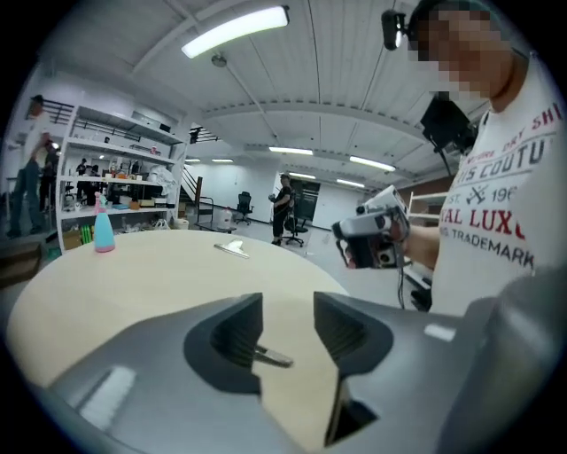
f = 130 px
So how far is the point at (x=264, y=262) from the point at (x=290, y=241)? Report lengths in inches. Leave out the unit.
121.7
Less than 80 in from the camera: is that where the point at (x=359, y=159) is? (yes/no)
no
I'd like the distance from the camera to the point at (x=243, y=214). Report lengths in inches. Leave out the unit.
189.2
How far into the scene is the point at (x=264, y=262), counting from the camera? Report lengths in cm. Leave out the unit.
50.3
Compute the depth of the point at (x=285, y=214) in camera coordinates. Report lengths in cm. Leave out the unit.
253.7
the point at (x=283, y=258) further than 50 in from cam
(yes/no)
no
